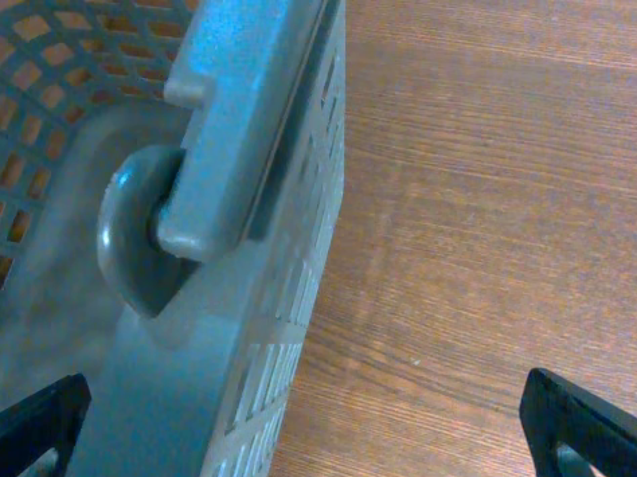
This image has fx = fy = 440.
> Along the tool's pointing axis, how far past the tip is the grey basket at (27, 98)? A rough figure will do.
About 10 inches.
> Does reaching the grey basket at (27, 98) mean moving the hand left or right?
Left.
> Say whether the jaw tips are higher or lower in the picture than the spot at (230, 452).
The jaw tips are higher in the picture.
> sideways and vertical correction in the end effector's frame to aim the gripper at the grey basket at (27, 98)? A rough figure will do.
8 inches left and 1 inch up.
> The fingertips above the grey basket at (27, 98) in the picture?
No.
